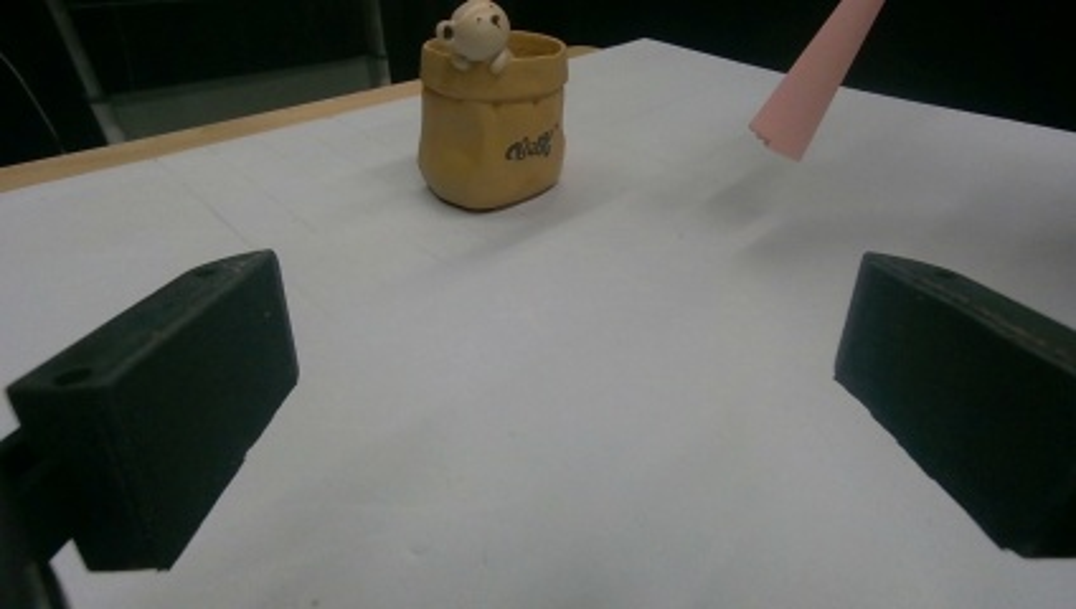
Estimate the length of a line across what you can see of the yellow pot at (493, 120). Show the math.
Actual size ≈ 7.4 cm
Opposite edges: (422, 105), (562, 105)
Size in the image = 562 − 422 = 140 px
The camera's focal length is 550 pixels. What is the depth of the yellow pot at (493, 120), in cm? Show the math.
Depth = focal length × actual size / size in the image = 550 × 7.4 / 140 = 29.1 cm
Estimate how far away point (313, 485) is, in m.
0.16
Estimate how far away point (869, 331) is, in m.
0.08
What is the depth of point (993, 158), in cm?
39.6
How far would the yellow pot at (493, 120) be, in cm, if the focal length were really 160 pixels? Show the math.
Depth = focal length × actual size / size in the image = 160 × 7.4 / 140 = 8.5 cm
